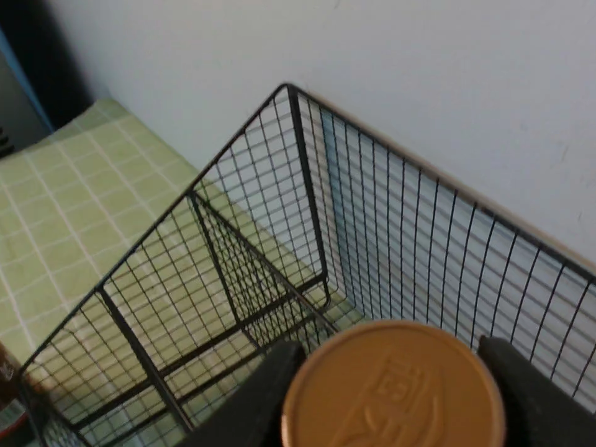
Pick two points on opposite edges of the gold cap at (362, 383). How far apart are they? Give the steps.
Actual size: about 3.4 cm
Endpoints: (290, 383), (496, 383)
Apparent size = 496 - 290 = 206 px
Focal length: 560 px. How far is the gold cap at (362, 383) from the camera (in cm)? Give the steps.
Distance = focal length * actual size / apparent size = 560 * 3.4 / 206 = 9.2 cm
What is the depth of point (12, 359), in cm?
44.3
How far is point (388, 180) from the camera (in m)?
0.362
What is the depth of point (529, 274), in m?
0.301
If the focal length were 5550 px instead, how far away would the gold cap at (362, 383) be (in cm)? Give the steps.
Distance = focal length * actual size / apparent size = 5550 * 3.4 / 206 = 91.6 cm
